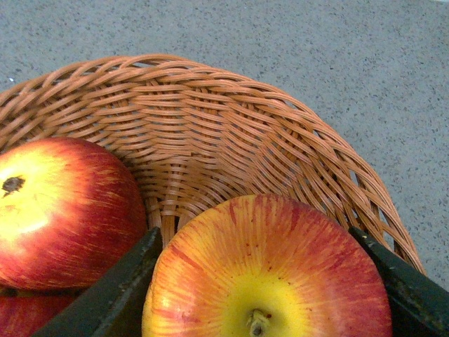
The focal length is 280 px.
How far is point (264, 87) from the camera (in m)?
0.15
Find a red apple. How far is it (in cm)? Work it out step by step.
Pixel: (280, 260)
Edge pixels: (156, 265), (374, 265)
Size in the image = 374 - 156 = 218 px
True size ≈ 5.6 cm
Distance from the camera = focal length × true size / size in the image = 280 × 5.6 / 218 = 7.2 cm
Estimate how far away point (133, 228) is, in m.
0.13
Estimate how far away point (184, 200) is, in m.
0.18
